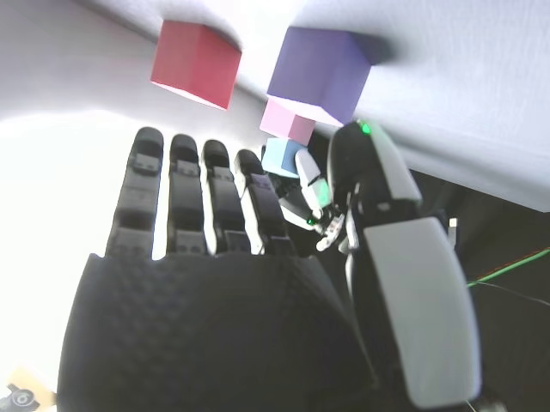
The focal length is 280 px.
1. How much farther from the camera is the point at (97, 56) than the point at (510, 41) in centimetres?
22.0 centimeters
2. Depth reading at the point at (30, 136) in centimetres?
32.3 centimeters
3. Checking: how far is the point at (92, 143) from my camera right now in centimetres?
37.7 centimeters
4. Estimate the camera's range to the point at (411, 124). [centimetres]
32.6 centimeters
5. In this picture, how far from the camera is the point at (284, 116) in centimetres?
44.9 centimeters
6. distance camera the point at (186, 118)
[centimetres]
47.1 centimeters
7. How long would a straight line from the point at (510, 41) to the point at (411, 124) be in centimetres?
21.5 centimeters
